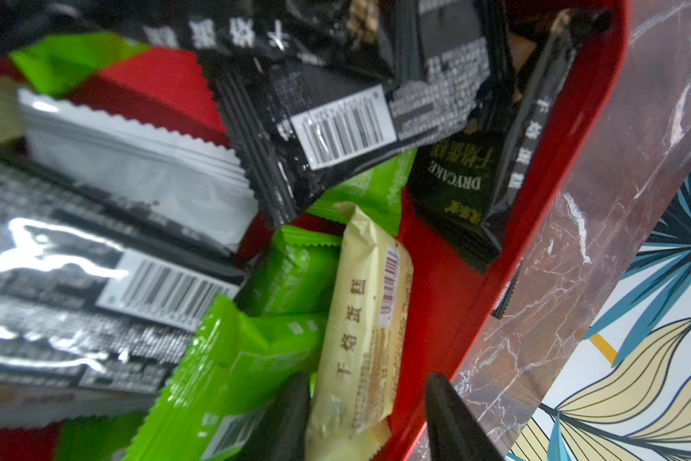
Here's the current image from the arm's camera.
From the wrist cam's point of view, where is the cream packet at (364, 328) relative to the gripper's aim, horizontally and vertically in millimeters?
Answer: 1mm to the left, then 22mm up
